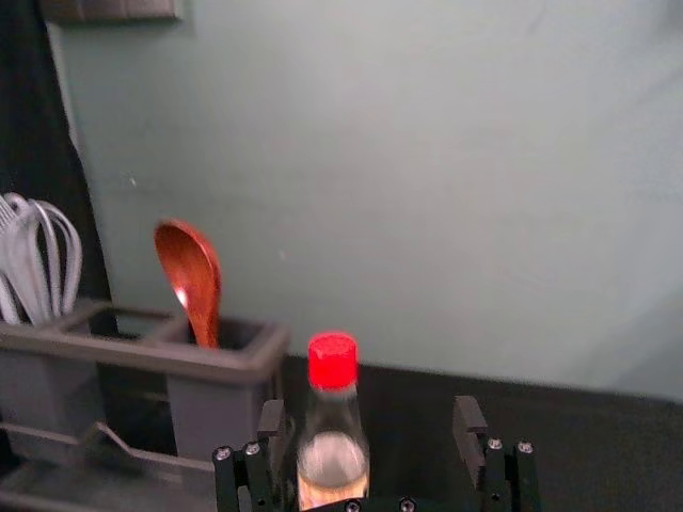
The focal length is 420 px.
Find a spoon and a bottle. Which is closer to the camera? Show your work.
Spoon: pixel (190, 264), depth ≈ 28.9 cm
Bottle: pixel (333, 456), depth ≈ 25.3 cm
Compare the depths: 25.3 < 28.9
Closer: bottle
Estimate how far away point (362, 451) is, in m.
0.261
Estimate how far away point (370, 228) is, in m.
0.799
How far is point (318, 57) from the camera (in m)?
0.726
